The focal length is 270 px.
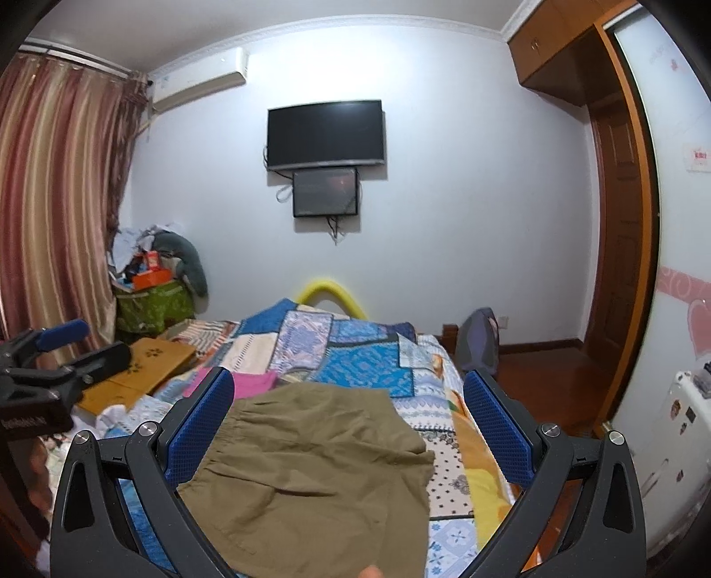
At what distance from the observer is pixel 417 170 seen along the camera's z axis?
61.06 inches

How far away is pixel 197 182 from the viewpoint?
1.677 meters

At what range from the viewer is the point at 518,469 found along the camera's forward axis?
6.5cm

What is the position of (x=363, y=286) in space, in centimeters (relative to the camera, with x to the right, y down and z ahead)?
(10.8, -5.8, 176.9)

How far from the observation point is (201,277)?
1.757 metres

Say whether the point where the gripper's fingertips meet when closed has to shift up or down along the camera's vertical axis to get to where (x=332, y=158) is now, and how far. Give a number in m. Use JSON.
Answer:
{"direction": "up", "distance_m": 0.861}

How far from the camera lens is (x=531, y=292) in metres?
1.686

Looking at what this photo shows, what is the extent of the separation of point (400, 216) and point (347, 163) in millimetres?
459

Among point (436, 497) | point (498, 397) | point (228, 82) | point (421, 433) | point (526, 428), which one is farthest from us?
point (228, 82)

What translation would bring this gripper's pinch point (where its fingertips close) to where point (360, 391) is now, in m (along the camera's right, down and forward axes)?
(0.030, 0.185, 0.476)

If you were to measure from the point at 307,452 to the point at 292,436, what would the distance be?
0.038 metres

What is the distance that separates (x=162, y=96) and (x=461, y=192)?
2.390 metres

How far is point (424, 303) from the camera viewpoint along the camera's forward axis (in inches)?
69.56

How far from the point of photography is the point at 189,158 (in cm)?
163.5

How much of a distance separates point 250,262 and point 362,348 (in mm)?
1248

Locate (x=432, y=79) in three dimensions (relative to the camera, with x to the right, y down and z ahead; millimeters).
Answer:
(579, -1457, 1362)

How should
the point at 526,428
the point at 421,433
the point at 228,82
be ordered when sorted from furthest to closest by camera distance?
1. the point at 228,82
2. the point at 421,433
3. the point at 526,428

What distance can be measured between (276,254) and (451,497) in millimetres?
1682

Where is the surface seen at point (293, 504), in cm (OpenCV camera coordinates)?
(-6.8, 26.4, 26.7)

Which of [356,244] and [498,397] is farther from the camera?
[356,244]

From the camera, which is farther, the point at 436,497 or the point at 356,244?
the point at 356,244

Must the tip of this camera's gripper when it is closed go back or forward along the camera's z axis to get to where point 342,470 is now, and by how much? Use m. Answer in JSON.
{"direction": "forward", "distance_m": 0.224}

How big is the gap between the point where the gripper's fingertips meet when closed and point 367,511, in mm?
283

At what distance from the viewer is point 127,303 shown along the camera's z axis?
141.7 centimetres

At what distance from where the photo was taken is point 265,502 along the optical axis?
0.258 m

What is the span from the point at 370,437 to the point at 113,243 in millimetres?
2253
